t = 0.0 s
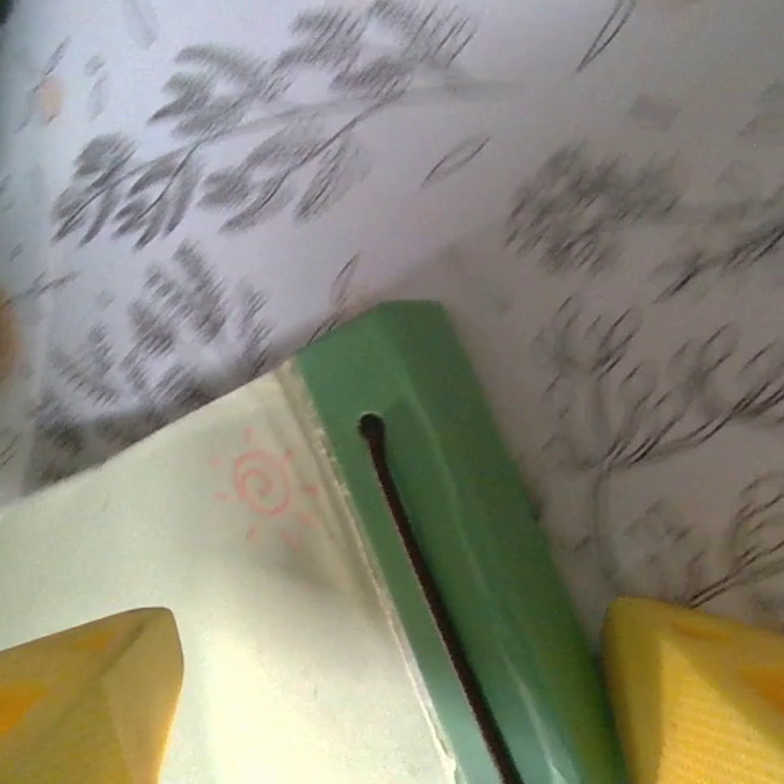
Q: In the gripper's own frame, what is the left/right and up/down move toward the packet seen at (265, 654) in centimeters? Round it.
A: It needs 2 cm to the left and 2 cm down.
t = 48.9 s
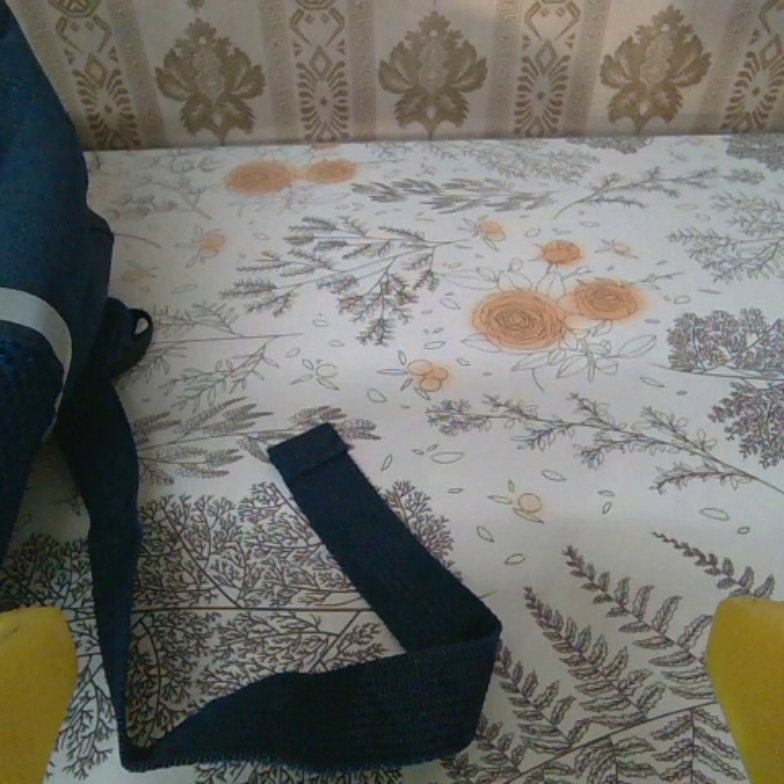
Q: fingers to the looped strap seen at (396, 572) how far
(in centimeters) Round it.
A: About 10 cm from the looped strap seen at (396, 572).
